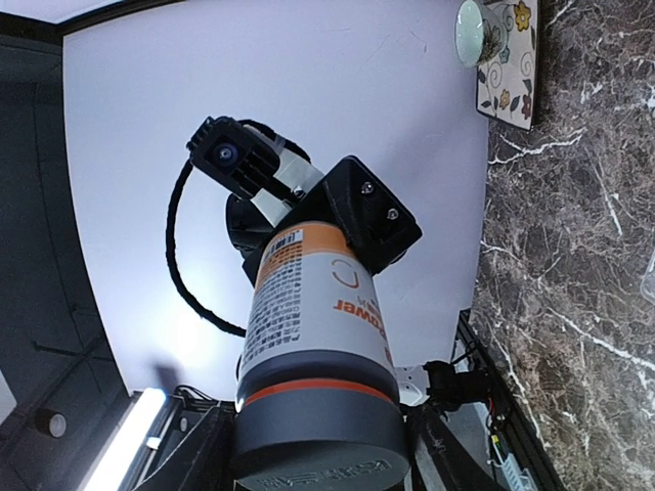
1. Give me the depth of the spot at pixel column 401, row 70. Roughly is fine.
61cm
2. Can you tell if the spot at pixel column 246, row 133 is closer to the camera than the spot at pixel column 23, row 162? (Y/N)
Y
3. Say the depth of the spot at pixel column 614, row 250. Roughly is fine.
28cm
